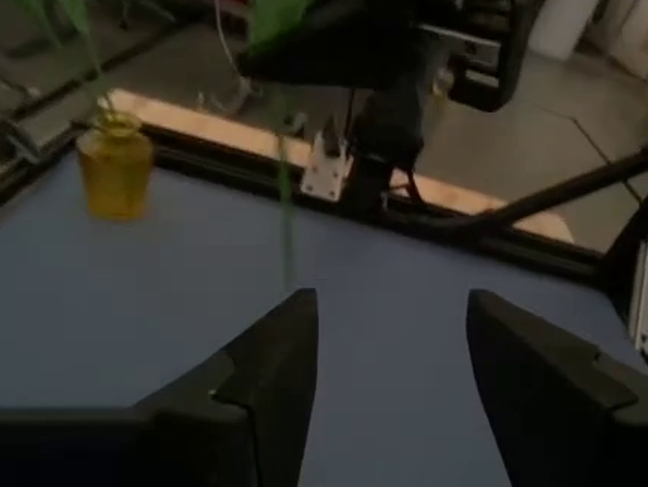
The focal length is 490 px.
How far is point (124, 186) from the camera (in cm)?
49.8
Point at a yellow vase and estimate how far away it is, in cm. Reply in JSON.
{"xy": [114, 146], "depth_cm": 47.6}
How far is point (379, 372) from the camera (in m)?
0.45
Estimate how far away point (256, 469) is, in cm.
6.0
